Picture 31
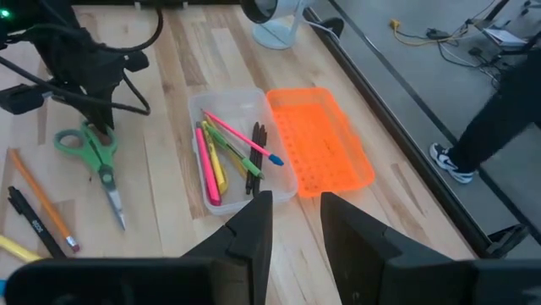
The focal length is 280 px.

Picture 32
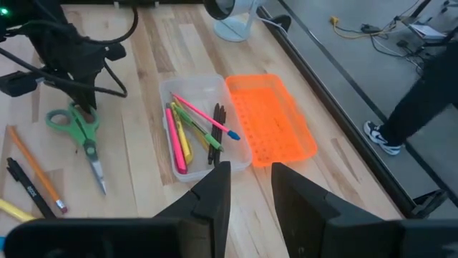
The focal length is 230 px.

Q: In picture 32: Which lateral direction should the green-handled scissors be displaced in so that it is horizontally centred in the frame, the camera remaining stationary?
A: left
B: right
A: B: right
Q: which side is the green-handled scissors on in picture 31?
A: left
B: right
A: A: left
